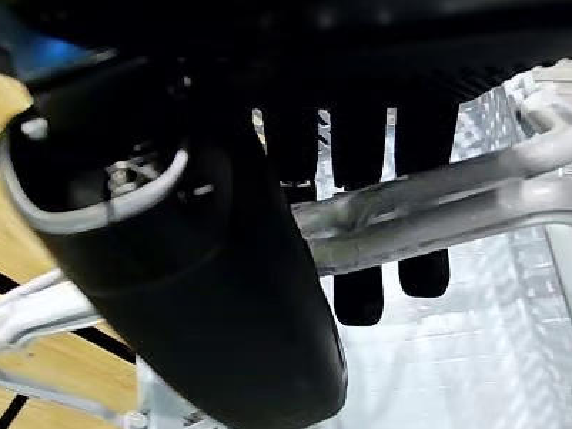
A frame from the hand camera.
| closer one (pixel column 408, row 418, pixel column 163, row 345) | Pixel column 163, row 345. |
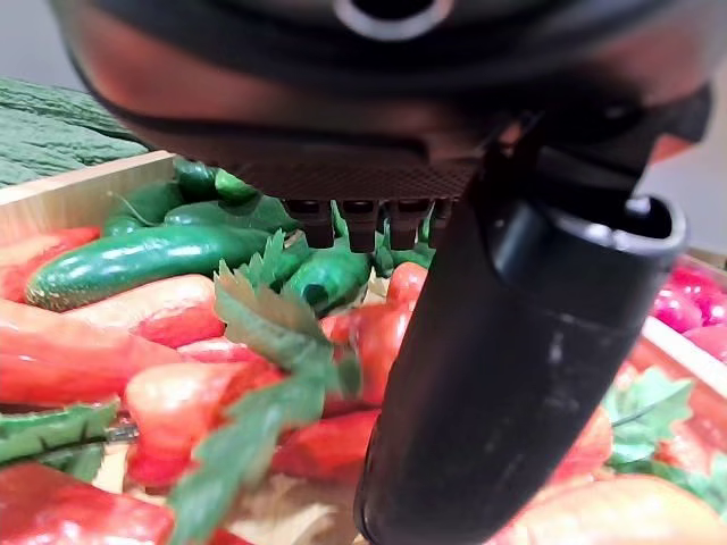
| closer one (pixel column 325, row 178, pixel column 211, row 119) | Pixel column 211, row 119. |
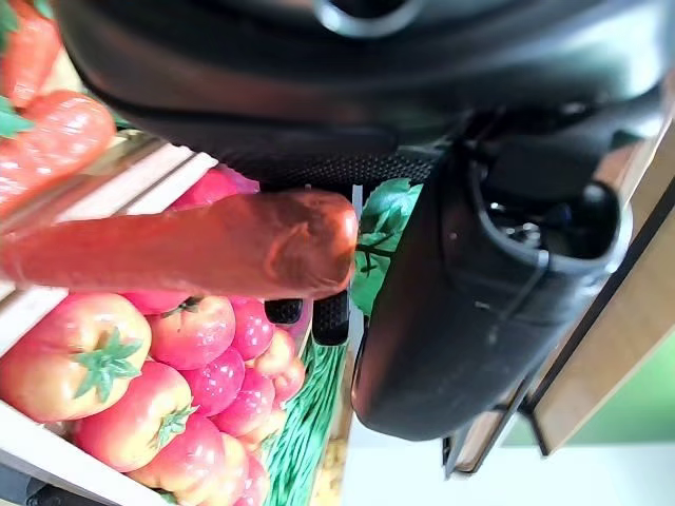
| closer one (pixel column 437, row 354, pixel column 134, row 342) | Pixel column 437, row 354. |
